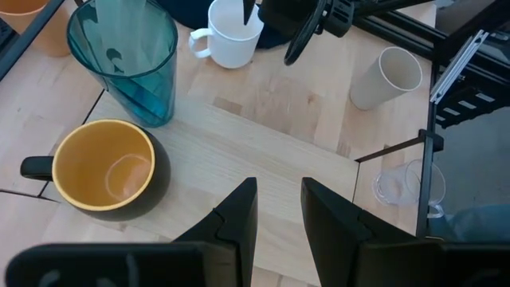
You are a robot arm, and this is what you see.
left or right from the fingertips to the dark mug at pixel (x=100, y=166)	Left.
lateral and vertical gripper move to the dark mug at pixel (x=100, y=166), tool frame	Left 196 mm, down 71 mm.
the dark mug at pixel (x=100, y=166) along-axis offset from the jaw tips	181 mm.
